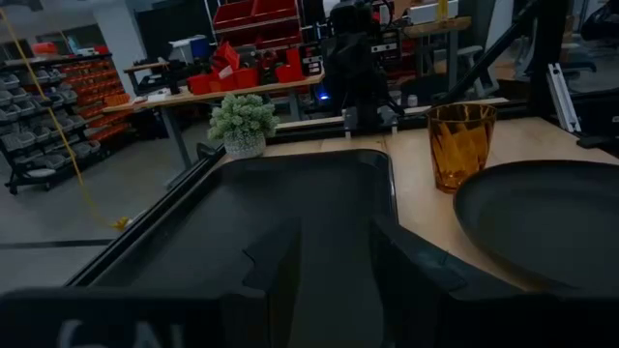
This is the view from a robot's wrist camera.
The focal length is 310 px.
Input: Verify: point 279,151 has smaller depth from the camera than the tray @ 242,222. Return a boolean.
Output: False
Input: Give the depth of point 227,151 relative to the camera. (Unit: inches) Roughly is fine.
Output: 27 in
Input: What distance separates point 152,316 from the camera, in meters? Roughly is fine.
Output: 0.03 m
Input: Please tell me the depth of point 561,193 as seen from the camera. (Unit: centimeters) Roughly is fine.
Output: 39 cm
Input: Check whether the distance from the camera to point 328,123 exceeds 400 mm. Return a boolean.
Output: True
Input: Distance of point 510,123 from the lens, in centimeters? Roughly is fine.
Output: 65 cm
